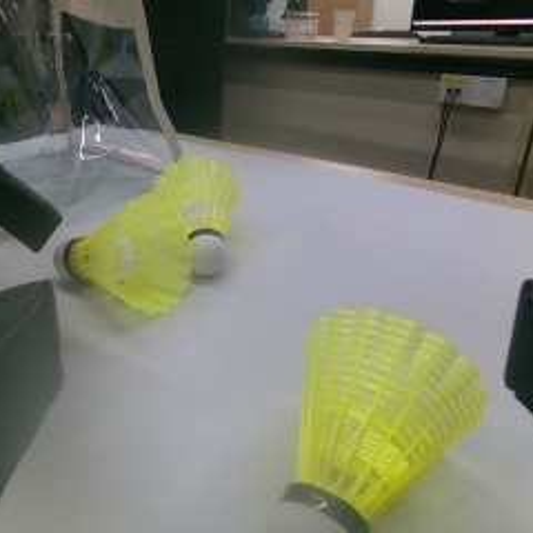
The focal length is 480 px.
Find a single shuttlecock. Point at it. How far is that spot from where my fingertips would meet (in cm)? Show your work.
Where the fingertips would meet: at (277, 293), depth ≈ 11.2 cm
Single shuttlecock: at (378, 414), depth ≈ 14.7 cm
Forward = object depth − fingertip depth = 14.7 − 11.2 = 3.5 cm
Right of the fingertips ≈ 3.4 cm
Down from the fingertips ≈ 3.9 cm
Distance = √(forward² + right² + down²) = √(3.5² + 3.4² + 3.9²) = 6.2 cm
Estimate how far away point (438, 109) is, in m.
1.328
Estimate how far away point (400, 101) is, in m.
1.385
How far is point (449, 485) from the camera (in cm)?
17.0
